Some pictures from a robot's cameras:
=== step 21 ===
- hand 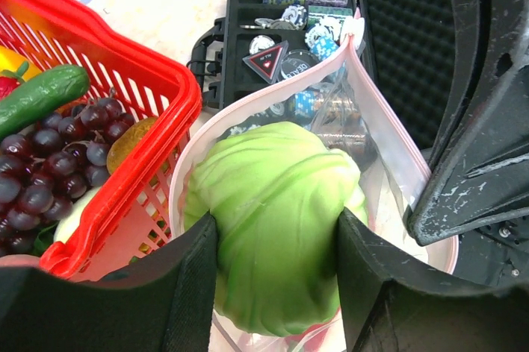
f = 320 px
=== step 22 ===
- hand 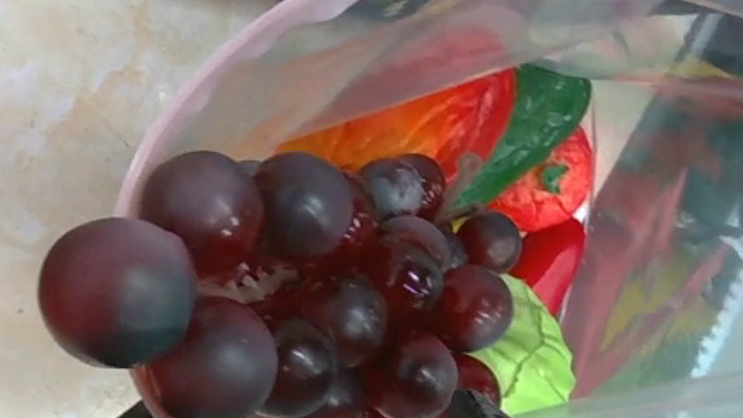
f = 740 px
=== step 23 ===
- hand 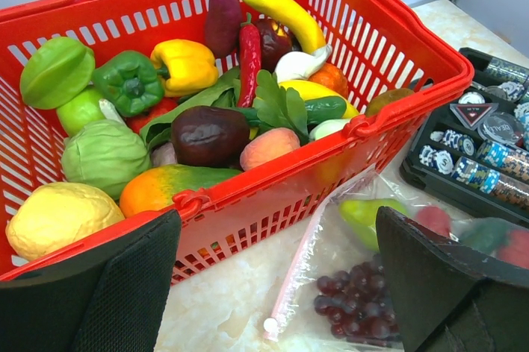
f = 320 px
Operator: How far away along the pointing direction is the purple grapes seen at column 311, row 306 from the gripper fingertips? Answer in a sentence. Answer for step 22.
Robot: Along the gripper's pointing direction, the purple grapes seen at column 311, row 306 lie ahead of the fingertips by 0.4 inches.
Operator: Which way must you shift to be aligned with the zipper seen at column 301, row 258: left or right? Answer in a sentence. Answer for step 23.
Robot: Relative to my fingers, the zipper seen at column 301, row 258 is on my right.
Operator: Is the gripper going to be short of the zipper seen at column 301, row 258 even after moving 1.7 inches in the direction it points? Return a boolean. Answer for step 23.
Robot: True
